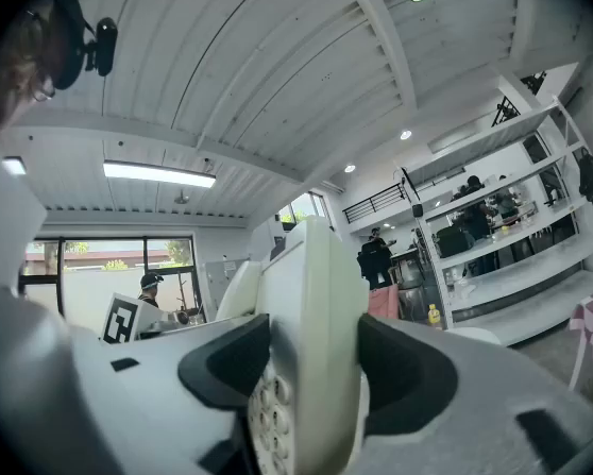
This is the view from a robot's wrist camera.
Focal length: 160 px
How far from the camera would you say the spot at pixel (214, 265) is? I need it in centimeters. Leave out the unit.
267.3
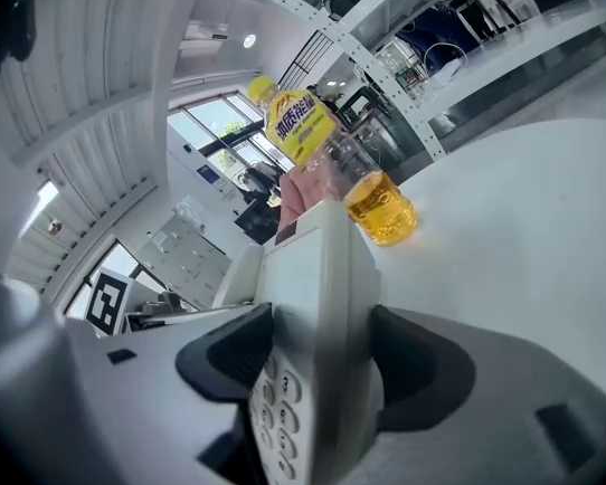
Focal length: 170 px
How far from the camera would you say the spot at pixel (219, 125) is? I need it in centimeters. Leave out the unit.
410.5
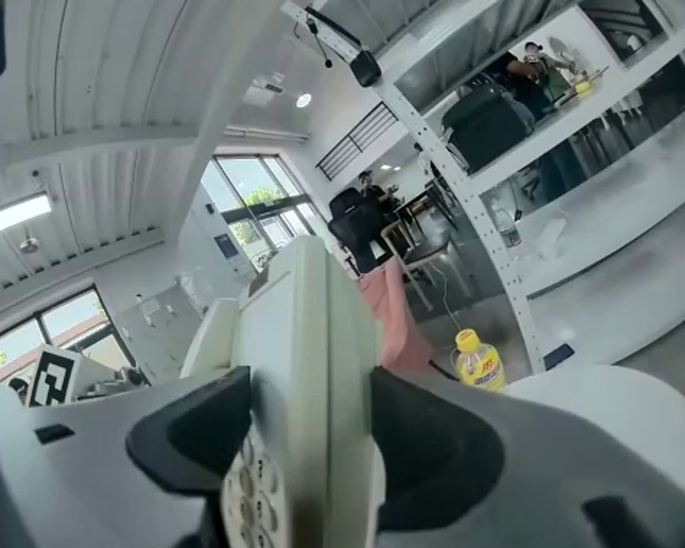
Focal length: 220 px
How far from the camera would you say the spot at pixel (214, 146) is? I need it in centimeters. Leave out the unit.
176.9
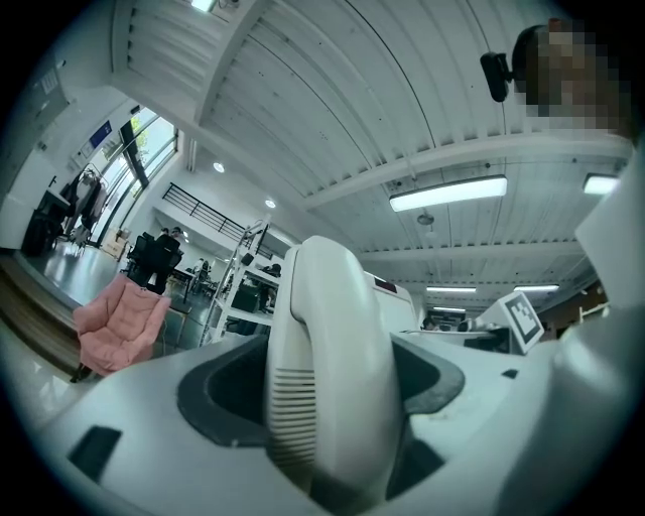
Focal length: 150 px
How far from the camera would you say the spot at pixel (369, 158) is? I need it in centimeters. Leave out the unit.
148.7
